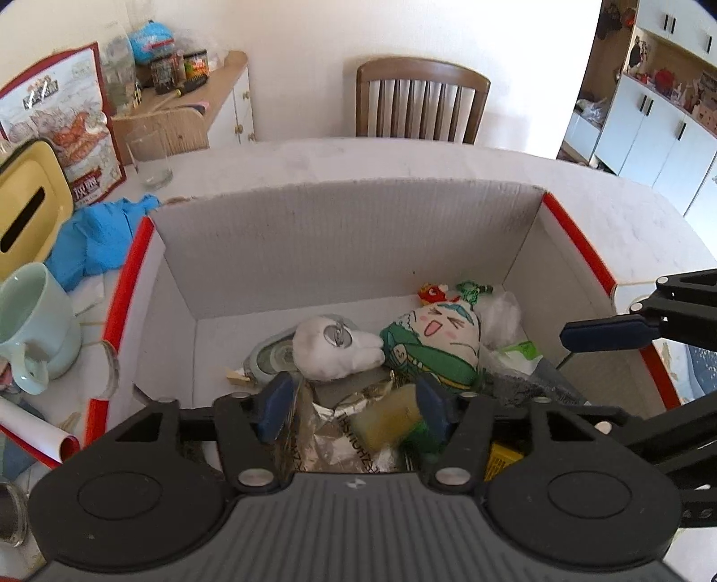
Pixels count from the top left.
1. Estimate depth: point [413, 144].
47.4 centimetres.
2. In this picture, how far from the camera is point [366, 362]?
20.3 centimetres.
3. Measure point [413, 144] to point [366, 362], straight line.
Just about 39.6 centimetres.
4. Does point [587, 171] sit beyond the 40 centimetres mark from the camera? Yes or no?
yes
